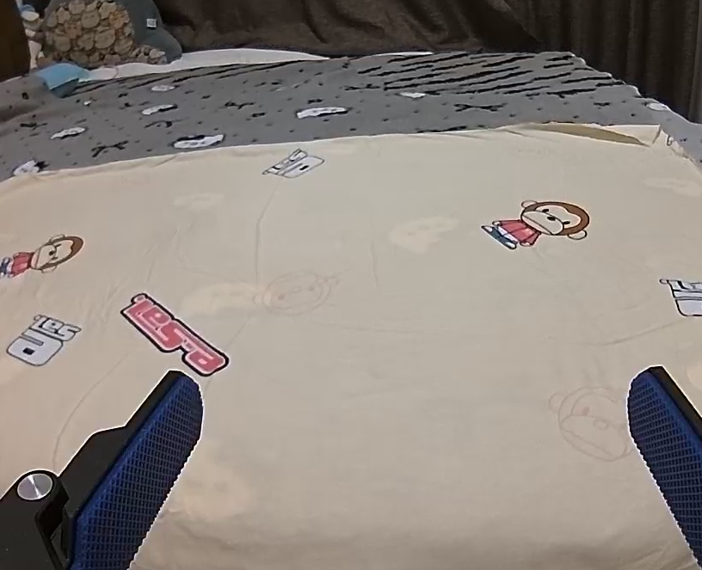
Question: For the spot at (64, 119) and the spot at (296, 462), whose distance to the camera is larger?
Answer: The spot at (64, 119).

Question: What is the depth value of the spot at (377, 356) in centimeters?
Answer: 39.6 cm.

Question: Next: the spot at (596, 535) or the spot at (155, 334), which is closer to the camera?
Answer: The spot at (596, 535).

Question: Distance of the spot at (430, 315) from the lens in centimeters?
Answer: 43.1 cm.

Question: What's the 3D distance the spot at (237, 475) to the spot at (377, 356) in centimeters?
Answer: 14.0 cm.

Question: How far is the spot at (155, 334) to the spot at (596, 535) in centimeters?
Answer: 36.8 cm.

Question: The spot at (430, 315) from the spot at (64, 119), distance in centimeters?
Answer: 113.0 cm.

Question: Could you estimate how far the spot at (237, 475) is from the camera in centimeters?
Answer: 31.3 cm.

